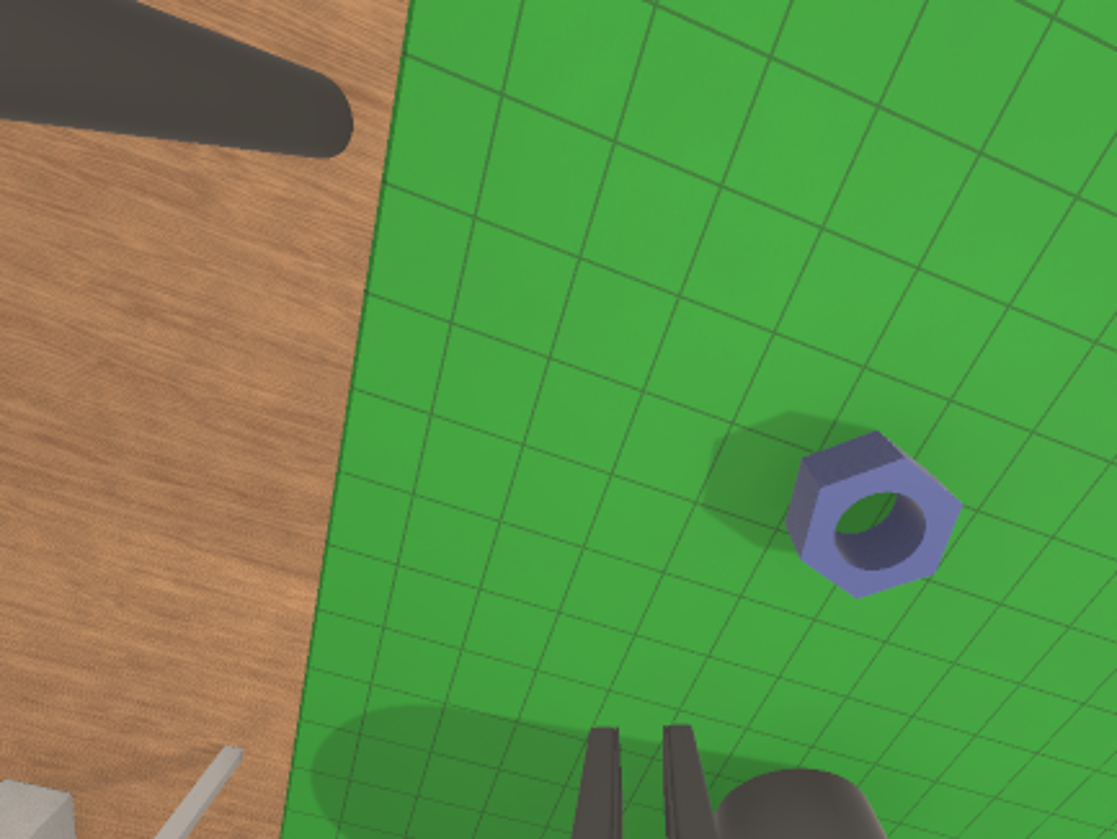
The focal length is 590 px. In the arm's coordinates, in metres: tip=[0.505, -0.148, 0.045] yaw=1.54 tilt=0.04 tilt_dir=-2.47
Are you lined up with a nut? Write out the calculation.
Nut: pixel (886, 543)
Going straight down, the gripper lands at: (642, 546)
Offset right in the image ≈ 0.072 m
Offset up in the image ≈ 0.005 m
Image right, in the arm's axes = (cos(yaw), sin(yaw)) = (cos(1.54), sin(1.54)) = (0.031, 1.000)
Image up, in the arm's axes = (-sin(yaw), cos(yaw)) = (-1.000, 0.031)
Move = offset right × image right + offset up × image up = 0.072 × (0.031, 1.000) + 0.005 × (-1.000, 0.031) = (-0.003, 0.072) m
Target = tip + move = (0.505, -0.148) + (-0.003, 0.072) = (0.502, -0.076) m
Distance to move = √((-0.003)² + 0.072²) = 0.072 m
Lined up (within 0.02 m)? 0.072 ≥ 0.02, so no
